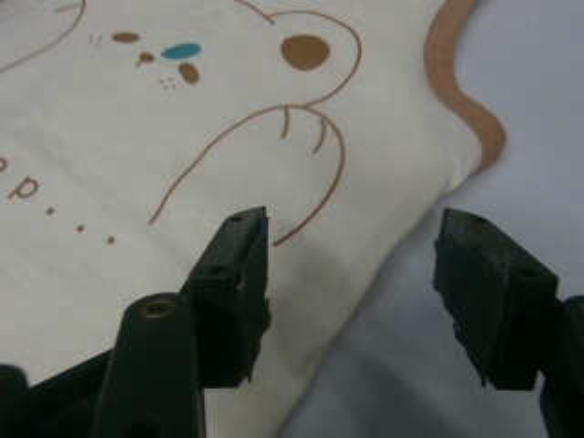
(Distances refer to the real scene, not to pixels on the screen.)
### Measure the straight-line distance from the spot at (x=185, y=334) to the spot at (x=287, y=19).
0.158 m.

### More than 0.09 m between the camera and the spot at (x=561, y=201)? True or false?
True.

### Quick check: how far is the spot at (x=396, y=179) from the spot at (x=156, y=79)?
0.108 m.

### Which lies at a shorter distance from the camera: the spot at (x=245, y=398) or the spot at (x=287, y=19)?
The spot at (x=245, y=398).

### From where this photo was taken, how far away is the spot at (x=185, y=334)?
0.063 m.

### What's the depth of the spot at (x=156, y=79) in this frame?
0.167 m.

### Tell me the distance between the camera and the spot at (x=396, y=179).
0.129 m.

